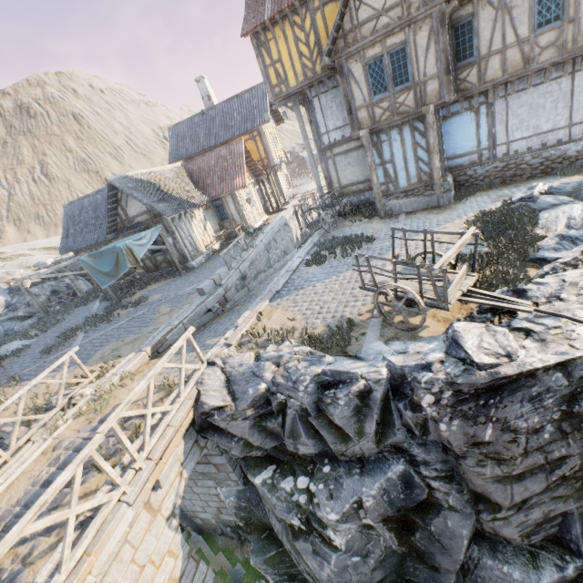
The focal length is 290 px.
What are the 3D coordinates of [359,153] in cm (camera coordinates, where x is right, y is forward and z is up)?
(368, 1582, 749)

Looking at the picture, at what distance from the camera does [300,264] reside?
41.4 feet

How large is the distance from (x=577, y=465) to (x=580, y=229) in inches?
234

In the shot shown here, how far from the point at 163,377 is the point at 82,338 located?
8.83 m

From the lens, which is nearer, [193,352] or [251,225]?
[193,352]

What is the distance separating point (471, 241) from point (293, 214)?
1932 centimetres

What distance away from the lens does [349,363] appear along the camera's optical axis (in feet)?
20.0

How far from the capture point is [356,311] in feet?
26.0

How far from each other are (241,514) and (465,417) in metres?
7.48

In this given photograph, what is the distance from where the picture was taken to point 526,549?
19.2ft

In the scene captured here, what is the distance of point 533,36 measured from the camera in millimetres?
10289

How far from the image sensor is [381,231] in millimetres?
12914

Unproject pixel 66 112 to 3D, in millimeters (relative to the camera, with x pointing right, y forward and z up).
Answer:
(-60086, 77688, 47705)

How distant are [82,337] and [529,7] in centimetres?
2197

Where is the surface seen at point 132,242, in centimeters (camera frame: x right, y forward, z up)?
(-828, 1519, 254)

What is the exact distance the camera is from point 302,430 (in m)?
6.27

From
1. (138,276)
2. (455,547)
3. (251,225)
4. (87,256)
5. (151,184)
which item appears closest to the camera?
(455,547)

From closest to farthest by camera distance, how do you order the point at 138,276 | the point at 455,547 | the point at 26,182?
1. the point at 455,547
2. the point at 138,276
3. the point at 26,182

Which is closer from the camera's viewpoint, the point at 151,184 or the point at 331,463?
the point at 331,463

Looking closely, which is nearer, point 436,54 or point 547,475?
point 547,475

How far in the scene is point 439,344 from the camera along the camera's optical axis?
18.3 ft

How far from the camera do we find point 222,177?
69.7 ft

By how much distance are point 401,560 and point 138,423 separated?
6.67 meters
